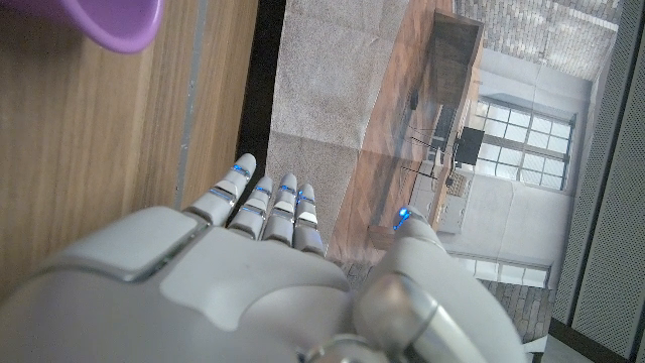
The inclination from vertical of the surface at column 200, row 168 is 90 deg.
